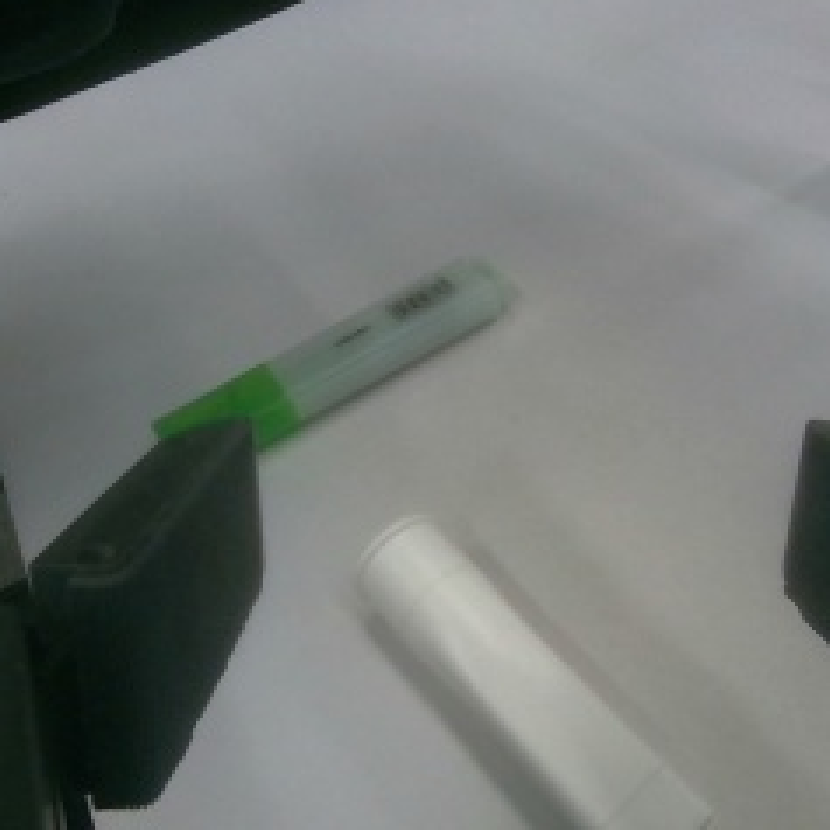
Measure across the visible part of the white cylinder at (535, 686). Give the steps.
Actual size: about 1.8 cm
Edge pixels: (495, 727), (560, 663)
Apparent size = sqrt((560 - 495)^2 + (727 - 663)^2) = 91 px
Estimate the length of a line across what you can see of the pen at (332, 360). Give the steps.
Actual size: about 2.2 cm
Edge pixels: (318, 335), (350, 393)
Apparent size = sqrt((350 - 318)^2 + (393 - 335)^2) = 66 px
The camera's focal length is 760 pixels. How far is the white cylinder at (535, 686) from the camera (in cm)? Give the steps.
Distance = focal length * actual size / apparent size = 760 * 1.8 / 91 = 15.0 cm
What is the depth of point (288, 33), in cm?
43.3
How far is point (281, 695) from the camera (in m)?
0.18
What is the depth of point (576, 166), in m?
0.30
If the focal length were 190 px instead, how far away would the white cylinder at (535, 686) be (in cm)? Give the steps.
Distance = focal length * actual size / apparent size = 190 * 1.8 / 91 = 3.8 cm
